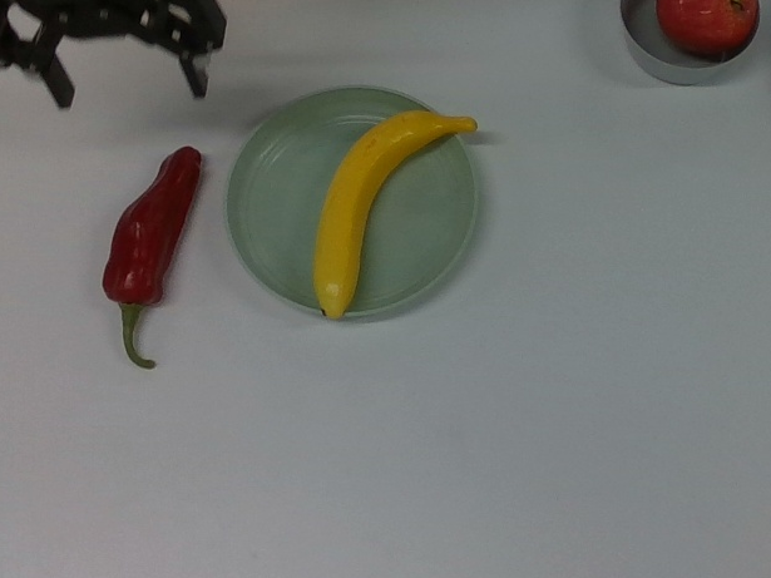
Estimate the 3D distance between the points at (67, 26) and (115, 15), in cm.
3.3
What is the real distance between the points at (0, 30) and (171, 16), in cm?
10.5
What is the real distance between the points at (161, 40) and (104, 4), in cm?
4.3
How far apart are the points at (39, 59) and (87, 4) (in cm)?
6.3
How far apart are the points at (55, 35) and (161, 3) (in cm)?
6.8
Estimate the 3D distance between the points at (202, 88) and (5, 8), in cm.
13.1
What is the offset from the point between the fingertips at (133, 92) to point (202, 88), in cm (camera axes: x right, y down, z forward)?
5.0, -0.2, -0.9
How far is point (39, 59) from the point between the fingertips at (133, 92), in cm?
6.6
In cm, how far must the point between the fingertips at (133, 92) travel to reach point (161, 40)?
7.0
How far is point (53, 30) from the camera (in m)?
0.702
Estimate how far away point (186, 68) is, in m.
0.740
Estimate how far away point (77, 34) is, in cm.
71.3
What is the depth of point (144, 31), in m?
0.707
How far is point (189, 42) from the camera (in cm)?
72.8
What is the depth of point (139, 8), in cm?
70.0
